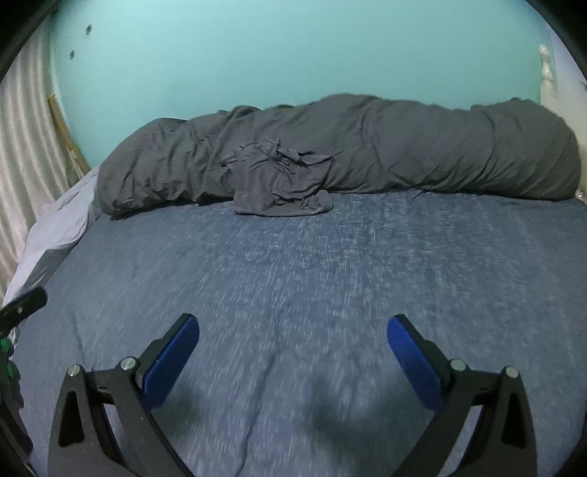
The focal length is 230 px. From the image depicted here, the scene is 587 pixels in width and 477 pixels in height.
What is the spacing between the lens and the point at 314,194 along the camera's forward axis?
53.1 centimetres

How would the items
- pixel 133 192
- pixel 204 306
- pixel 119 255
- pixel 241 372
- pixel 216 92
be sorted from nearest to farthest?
pixel 241 372 < pixel 204 306 < pixel 119 255 < pixel 133 192 < pixel 216 92

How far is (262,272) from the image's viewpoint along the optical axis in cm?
39.4

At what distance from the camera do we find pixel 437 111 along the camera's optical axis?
450 millimetres

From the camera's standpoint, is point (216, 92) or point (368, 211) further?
point (216, 92)

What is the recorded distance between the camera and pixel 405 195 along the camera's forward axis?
0.476 meters

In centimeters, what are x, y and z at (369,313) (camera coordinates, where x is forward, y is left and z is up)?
(29.9, -10.9, -9.0)

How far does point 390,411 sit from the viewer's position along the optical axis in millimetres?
195

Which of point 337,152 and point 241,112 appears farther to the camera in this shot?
point 241,112

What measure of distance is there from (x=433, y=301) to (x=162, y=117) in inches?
49.39

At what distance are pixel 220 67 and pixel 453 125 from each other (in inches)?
33.32

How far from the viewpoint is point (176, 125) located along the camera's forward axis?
685 millimetres

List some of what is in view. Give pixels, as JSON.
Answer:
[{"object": "teal wall", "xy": [293, 54]}]

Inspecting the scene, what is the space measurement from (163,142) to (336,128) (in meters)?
0.578

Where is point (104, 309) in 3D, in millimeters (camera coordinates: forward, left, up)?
(382, 450, -142)

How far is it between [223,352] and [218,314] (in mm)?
69

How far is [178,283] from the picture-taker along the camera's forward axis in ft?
1.334

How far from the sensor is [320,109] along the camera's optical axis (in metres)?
0.552
